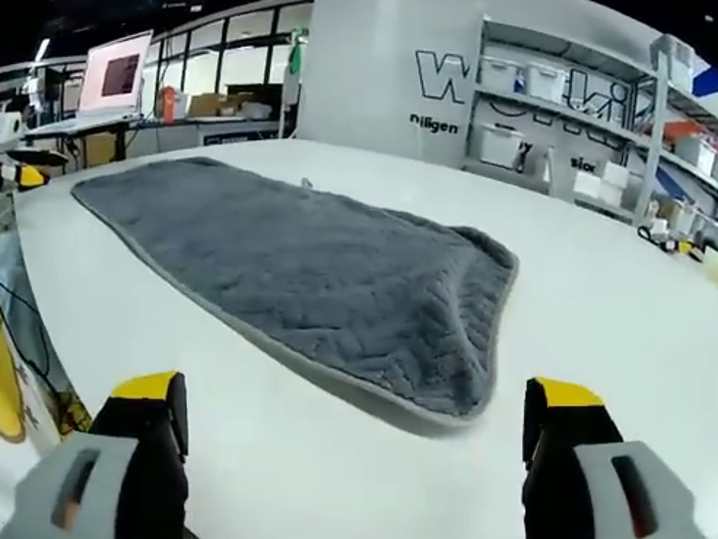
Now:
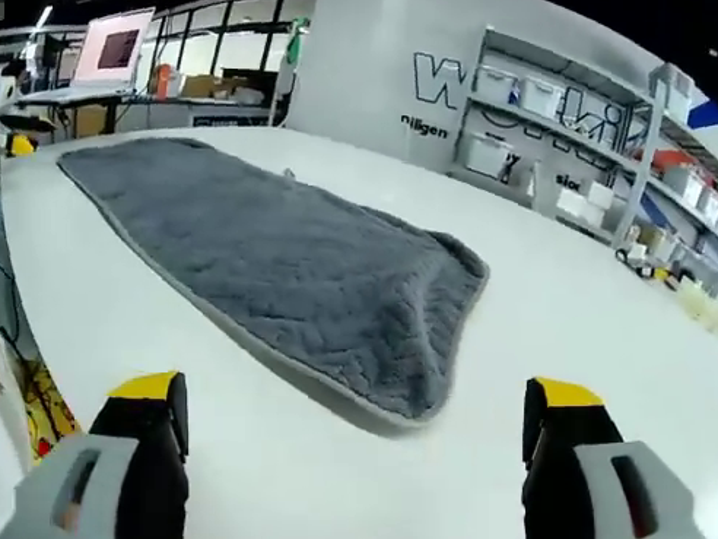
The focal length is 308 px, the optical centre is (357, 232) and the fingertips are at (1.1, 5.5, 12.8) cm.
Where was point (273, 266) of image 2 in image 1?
[301, 276]
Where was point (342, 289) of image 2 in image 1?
[373, 294]
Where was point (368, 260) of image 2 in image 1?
[397, 262]
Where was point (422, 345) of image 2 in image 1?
[461, 341]
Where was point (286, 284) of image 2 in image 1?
[316, 293]
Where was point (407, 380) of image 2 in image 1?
[451, 379]
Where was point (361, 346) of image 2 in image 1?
[398, 349]
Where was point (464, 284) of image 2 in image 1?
[495, 276]
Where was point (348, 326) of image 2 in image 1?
[383, 329]
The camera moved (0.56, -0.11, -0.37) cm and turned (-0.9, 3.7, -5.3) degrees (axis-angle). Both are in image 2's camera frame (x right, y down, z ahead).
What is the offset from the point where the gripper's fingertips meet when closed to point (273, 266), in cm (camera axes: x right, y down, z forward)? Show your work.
In image 1: (301, 276)
Lens distortion: small
Corrected for the turn = (301, 276) rotated by (0.9, -3.7, 5.3) degrees = (277, 265)
Shift in x = 277 − 273 = 4 px, too small to triangulate
Estimated depth ≈ 25.8 cm
Right of the camera ≈ -7.2 cm
Down from the camera ≈ 2.9 cm
From the fingertips = (right, down, depth) − fingertips = (-7.2, 2.9, 25.8) − (1.1, 5.5, 12.8) = (-8.3, -2.6, 13.0) cm
Between the fingers? no
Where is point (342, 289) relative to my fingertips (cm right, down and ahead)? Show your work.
In image 1: (373, 294)
Lens distortion: small
Corrected for the turn = (373, 294) rotated by (0.9, -3.7, 5.3) degrees = (348, 289)
Shift in x = 348 − 342 = 6 px, too small to triangulate
Estimated depth ≈ 25.0 cm
Right of the camera = (x − centre x) × depth / focal length = (342 − 357) × 25.0 / 308 = -1.2 cm
Down from the camera = (y − centre y) × depth / focal length = (289 − 232) × 25.0 / 308 = 4.6 cm
From the fingertips = (right, down, depth) − fingertips = (-1.2, 4.6, 25.0) − (1.1, 5.5, 12.8) = (-2.3, -0.9, 12.2) cm
Between the fingers? no
